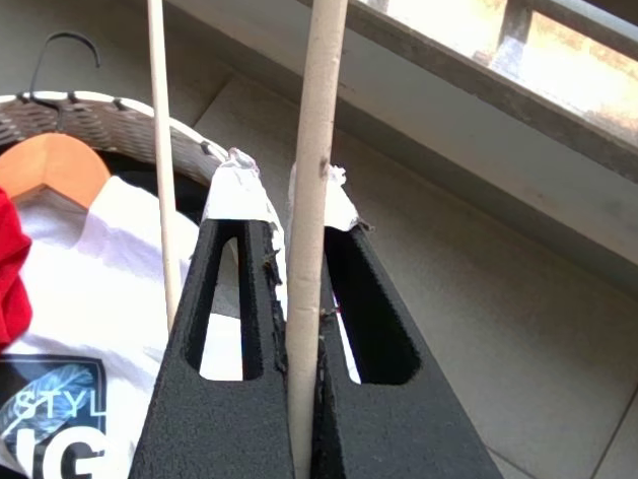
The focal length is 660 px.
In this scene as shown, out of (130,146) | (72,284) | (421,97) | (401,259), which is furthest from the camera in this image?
(401,259)

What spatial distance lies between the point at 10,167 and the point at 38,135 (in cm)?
6.1

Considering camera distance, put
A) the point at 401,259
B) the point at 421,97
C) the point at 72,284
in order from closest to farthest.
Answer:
the point at 72,284
the point at 421,97
the point at 401,259

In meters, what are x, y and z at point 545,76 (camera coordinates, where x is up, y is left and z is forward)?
(0.132, -0.180, 0.560)

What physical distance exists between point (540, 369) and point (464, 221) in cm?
18.0

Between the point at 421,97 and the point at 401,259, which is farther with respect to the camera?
the point at 401,259

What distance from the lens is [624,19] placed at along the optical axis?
53.9cm

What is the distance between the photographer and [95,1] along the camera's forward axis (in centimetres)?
85.9

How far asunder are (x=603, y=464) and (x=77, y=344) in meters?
0.58

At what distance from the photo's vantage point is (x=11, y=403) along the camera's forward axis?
398mm

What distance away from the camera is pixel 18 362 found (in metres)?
0.41

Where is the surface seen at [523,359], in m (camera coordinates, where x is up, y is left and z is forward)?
(-0.130, -0.220, 0.774)

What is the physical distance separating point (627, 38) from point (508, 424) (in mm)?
408

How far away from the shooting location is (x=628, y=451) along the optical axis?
75.2 centimetres

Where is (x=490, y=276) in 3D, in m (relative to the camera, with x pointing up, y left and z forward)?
(-0.040, -0.191, 0.793)

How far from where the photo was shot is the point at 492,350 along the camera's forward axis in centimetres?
77.6

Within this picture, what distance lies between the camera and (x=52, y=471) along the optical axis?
0.39 meters

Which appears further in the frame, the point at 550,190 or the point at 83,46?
the point at 83,46

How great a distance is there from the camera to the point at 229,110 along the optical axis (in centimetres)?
83.6

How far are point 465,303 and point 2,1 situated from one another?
28.63 inches

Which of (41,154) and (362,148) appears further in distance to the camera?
(362,148)

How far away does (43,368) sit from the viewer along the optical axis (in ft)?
1.34

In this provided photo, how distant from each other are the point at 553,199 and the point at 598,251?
0.299 feet
